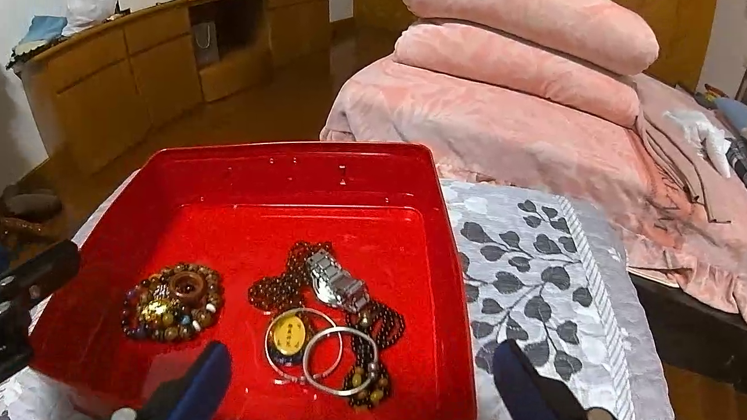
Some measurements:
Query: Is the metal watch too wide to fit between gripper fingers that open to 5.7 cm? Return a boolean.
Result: False
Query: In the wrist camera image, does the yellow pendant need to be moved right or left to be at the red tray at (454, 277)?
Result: Right
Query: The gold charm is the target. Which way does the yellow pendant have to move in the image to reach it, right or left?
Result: Left
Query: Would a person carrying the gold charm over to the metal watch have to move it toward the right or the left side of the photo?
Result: Right
